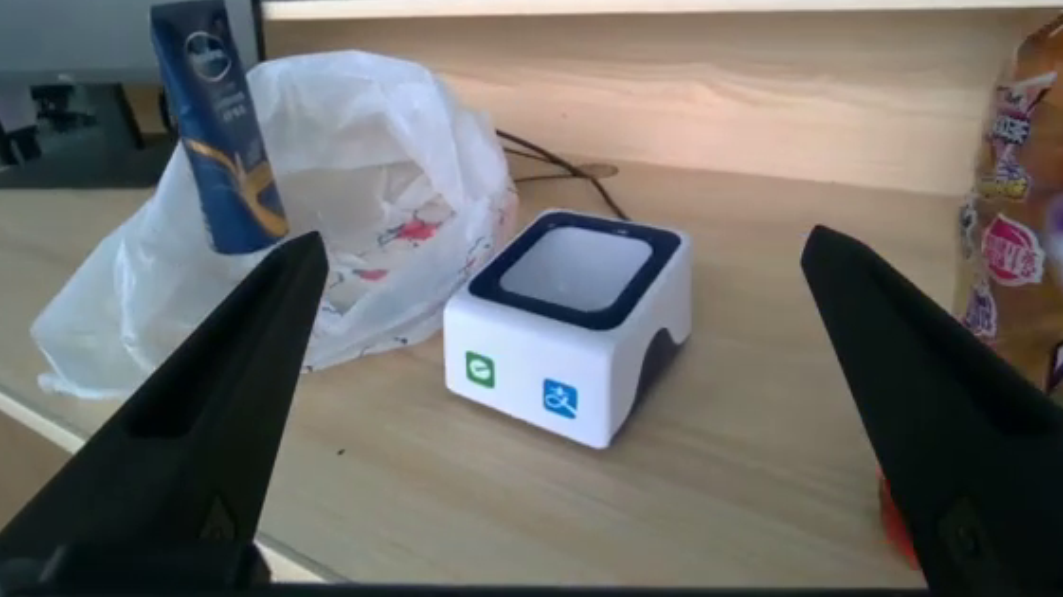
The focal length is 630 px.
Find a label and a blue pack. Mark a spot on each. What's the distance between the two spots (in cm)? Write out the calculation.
Label: at (1012, 253), depth ≈ 16.9 cm
Blue pack: at (192, 31), depth ≈ 40.3 cm
Difference in the image plane ≈ 37.8 cm
Depth difference = 40.3 - 16.9 = 23.4 cm
Straight-line distance = √(difference in the image plane² + depth difference²) = √(37.8² + 23.4²) = 44.5 cm
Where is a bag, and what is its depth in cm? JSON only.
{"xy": [385, 154], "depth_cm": 55.1}
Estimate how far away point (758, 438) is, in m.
0.29
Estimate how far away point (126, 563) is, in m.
0.06
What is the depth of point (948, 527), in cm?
8.1
